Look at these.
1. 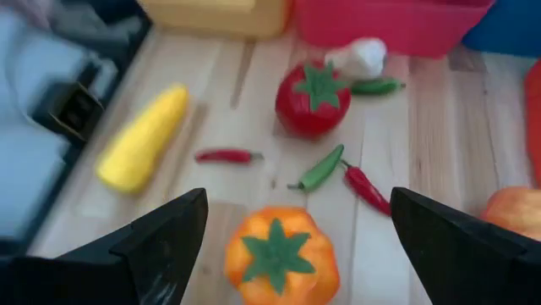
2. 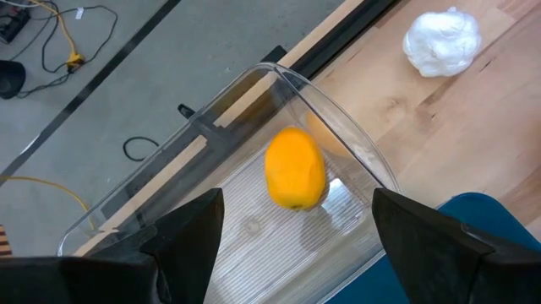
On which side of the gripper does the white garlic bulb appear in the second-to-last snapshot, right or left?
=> right
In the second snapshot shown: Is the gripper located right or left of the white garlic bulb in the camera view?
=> left
